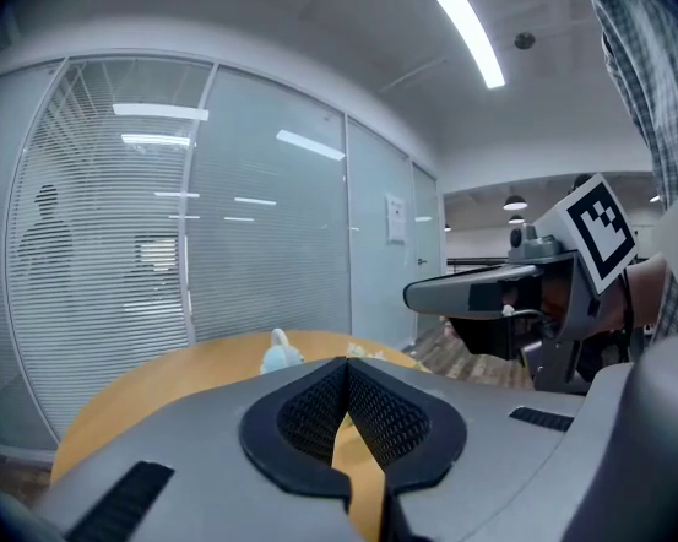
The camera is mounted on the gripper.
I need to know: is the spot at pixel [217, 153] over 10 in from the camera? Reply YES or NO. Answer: YES
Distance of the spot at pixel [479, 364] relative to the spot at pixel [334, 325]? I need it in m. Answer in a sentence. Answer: Measured point to point, the spot at pixel [334, 325] and the spot at pixel [479, 364] are 1.480 m apart.
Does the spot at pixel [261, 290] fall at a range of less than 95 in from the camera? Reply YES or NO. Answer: YES
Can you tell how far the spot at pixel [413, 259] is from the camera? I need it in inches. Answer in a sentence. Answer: From the lens, the spot at pixel [413, 259] is about 82.0 in away.
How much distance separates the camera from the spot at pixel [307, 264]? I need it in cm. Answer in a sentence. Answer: The distance between the lens and the spot at pixel [307, 264] is 117.2 cm.
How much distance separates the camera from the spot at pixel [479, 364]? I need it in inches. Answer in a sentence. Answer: The distance between the lens and the spot at pixel [479, 364] is 55.9 in.
